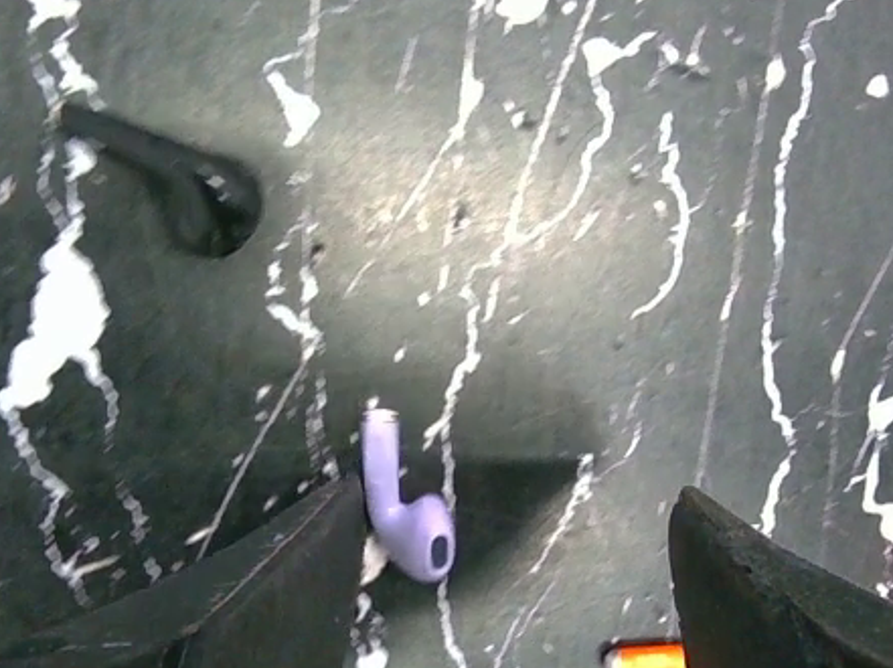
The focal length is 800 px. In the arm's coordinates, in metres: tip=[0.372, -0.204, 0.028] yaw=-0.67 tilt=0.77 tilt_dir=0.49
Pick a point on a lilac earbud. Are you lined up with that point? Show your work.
Lilac earbud: pixel (418, 535)
Going straight down, the gripper lands at: (492, 484)
Error right in the picture ≈ -0.018 m
Error up in the picture ≈ -0.006 m
Picture right, in the arm's axes = (cos(yaw), sin(yaw)) = (cos(-0.67), sin(-0.67)) = (0.784, -0.621)
Picture up, in the arm's axes = (-sin(yaw), cos(yaw)) = (0.621, 0.784)
Move = error right × picture right + error up × picture up = -0.018 × (0.784, -0.621) + (-0.006) × (0.621, 0.784) = (-0.018, 0.006) m
Target = tip + move = (0.372, -0.204) + (-0.018, 0.006) = (0.354, -0.198) m
Length of the move = √((-0.018)² + 0.006²) = 0.019 m
Lined up (within 0.02 m)? 0.019 < 0.02, so yes
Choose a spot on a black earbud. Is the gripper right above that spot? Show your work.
Black earbud: pixel (209, 193)
Going straight down, the gripper lands at: (492, 484)
Error right in the picture ≈ -0.050 m
Error up in the picture ≈ 0.055 m
Picture right, in the arm's axes = (cos(yaw), sin(yaw)) = (cos(-0.67), sin(-0.67)) = (0.784, -0.621)
Picture up, in the arm's axes = (-sin(yaw), cos(yaw)) = (0.621, 0.784)
Move = error right × picture right + error up × picture up = -0.050 × (0.784, -0.621) + 0.055 × (0.621, 0.784) = (-0.005, 0.074) m
Target = tip + move = (0.372, -0.204) + (-0.005, 0.074) = (0.367, -0.130) m
Length of the move = √((-0.005)² + 0.074²) = 0.074 m
Lined up (within 0.02 m)? 0.074 ≥ 0.02, so no
